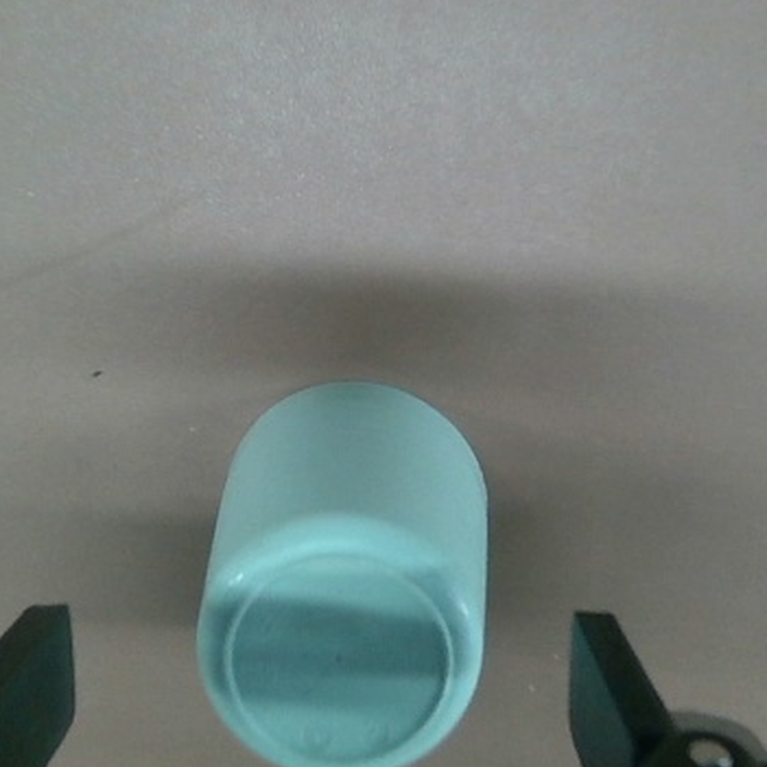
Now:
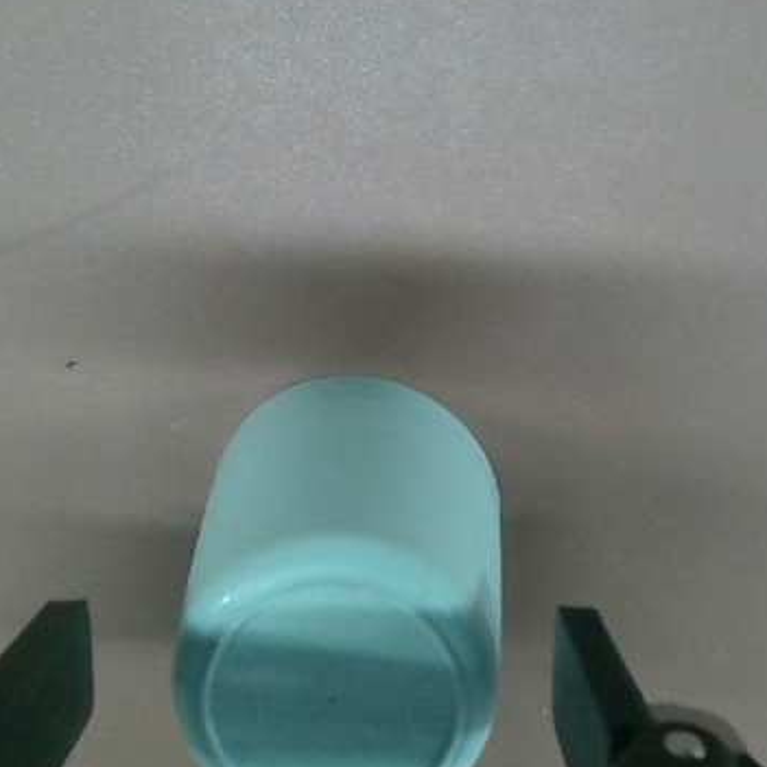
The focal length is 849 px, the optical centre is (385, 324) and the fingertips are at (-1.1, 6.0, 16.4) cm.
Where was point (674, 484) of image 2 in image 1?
[647, 477]
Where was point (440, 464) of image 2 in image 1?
[432, 457]
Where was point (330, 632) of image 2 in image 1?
[336, 598]
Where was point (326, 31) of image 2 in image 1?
[325, 73]
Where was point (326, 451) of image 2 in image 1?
[330, 446]
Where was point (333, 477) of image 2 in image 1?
[336, 467]
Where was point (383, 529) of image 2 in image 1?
[381, 511]
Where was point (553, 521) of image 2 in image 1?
[537, 511]
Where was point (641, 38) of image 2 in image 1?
[607, 75]
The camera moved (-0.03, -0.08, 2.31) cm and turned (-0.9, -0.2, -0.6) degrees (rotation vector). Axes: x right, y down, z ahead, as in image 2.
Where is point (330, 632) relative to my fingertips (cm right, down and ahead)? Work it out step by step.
Match in image 1: (336, 598)
Lens distortion: small
With the camera's turn undone = (336, 598) rotated by (0.9, 0.2, 0.6) degrees = (336, 583)
Shift in y = 583 - 632 = -49 px
Pixels from centre = 583 - 324 = 259 px
Depth = (focal length * move down - pixels from centre * move ahead) / shift = (849 * (-0.08) - 259 * 2.31) / (-49) = (-67.92 - 598.29) / (-49) = -666.21 / (-49) = 13.6 cm
Right of the camera = (x - centre x) * depth / focal length = (330 - 385) * 13.6 / 849 = -0.9 cm
Down from the camera = (y - centre y) * depth / focal length = (632 - 324) * 13.6 / 849 = 4.9 cm
From the fingertips = (right, down, depth) - fingertips = (-0.9, 4.9, 13.6) - (-1.1, 6.0, 16.4) = (0.2, -1.1, -2.8) cm
Between the fingers? maybe
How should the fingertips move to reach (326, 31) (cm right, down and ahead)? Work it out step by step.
Match in image 1: (325, 73)
Lens distortion: small
With the camera's turn undone = (325, 73) rotated by (0.9, 0.2, 0.6) degrees = (330, 58)
Shift in y = 58 - 31 = 27 px
Pixels from centre = 58 - 324 = -266 px
Depth = (focal length * move down - pixels from centre * move ahead) / shift = (849 * (-0.08) - (-266) * 2.31) / 27 = (-67.92 - (-614.46)) / 27 = 546.54 / 27 = 20.2 cm
Right of the camera = (x - centre x) * depth / focal length = (326 - 385) * 20.2 / 849 = -1.4 cm
Down from the camera = (y - centre y) * depth / focal length = (31 - 324) * 20.2 / 849 = -7.0 cm
From the fingertips = (right, down, depth) - fingertips = (-1.4, -7.0, 20.2) - (-1.1, 6.0, 16.4) = (-0.3, -13.0, 3.8) cm
Between the fingers? no
